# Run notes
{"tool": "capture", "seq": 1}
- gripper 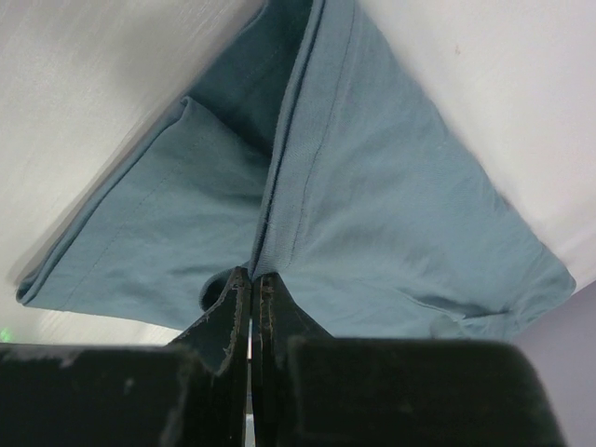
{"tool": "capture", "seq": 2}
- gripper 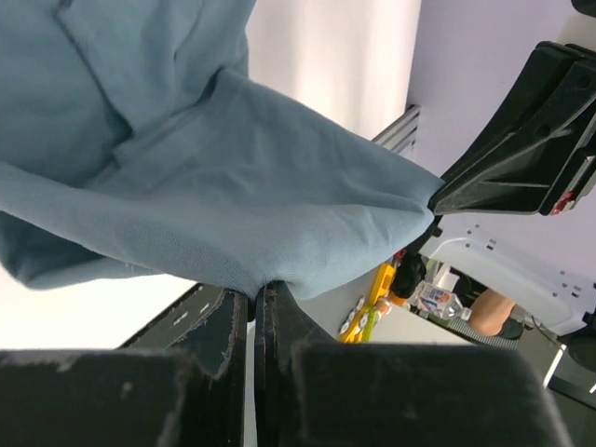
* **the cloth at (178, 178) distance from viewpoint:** 25.8 centimeters
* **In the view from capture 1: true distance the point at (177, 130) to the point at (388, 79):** 10.8 centimeters
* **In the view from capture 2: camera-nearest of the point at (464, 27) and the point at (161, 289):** the point at (161, 289)
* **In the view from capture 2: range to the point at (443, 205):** 28.2 centimeters
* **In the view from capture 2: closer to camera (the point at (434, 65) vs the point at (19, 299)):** the point at (19, 299)
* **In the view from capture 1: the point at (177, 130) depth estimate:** 17.1 centimeters
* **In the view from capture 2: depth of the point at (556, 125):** 25.5 centimeters
